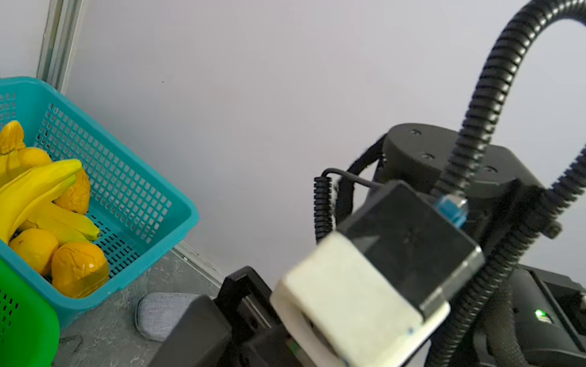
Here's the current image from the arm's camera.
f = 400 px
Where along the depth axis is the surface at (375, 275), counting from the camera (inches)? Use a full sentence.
In this image, the depth of the surface at (375, 275) is roughly 3.7 in.
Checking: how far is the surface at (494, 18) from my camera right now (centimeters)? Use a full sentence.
The camera sees the surface at (494, 18) at a depth of 52.7 cm.
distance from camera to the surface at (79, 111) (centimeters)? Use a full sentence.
In this image, the depth of the surface at (79, 111) is roughly 60.4 cm.
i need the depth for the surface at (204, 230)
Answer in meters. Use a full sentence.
The distance between the lens and the surface at (204, 230) is 0.706 m.
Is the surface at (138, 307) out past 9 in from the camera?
Yes
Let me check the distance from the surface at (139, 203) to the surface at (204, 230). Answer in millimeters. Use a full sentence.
The distance separating the surface at (139, 203) and the surface at (204, 230) is roughly 140 mm.
